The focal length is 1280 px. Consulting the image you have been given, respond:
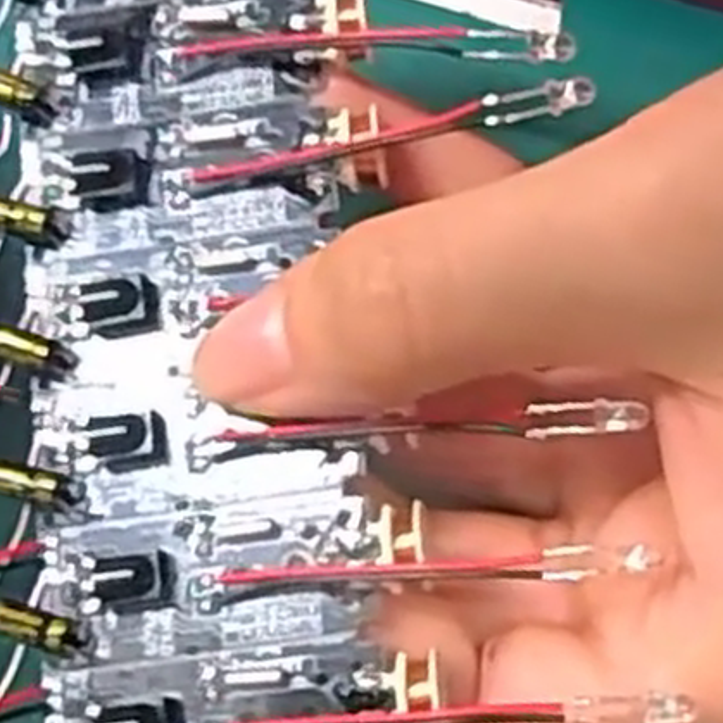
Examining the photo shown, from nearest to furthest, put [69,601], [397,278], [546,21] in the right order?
[397,278]
[69,601]
[546,21]

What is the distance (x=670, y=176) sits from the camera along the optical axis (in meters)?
0.117

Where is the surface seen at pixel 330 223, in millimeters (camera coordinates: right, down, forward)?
(-3, -16, 152)

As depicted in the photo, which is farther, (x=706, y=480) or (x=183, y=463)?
(x=183, y=463)

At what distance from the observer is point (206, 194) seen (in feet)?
0.509

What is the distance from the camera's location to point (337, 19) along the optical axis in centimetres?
15.4

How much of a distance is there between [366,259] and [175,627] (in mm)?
47

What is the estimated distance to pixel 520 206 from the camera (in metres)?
0.122

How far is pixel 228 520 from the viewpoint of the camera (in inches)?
5.70

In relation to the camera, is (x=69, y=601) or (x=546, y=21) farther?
(x=546, y=21)

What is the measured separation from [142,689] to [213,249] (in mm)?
50

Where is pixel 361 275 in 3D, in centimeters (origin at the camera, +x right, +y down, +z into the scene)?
(0.0, -0.8, 12.6)

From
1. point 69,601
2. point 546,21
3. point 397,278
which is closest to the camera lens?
point 397,278

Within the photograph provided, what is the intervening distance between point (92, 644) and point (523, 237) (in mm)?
65

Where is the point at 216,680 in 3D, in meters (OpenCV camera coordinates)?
(-0.015, 0.034, 0.140)

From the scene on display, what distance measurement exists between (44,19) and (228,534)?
69 millimetres

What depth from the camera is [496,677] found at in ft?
0.455

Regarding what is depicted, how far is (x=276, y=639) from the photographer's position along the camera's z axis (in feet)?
0.459

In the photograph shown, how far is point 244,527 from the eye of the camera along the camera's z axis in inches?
5.68

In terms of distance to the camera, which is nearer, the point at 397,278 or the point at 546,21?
the point at 397,278

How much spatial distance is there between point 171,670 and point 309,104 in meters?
0.067

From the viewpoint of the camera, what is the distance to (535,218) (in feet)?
0.399
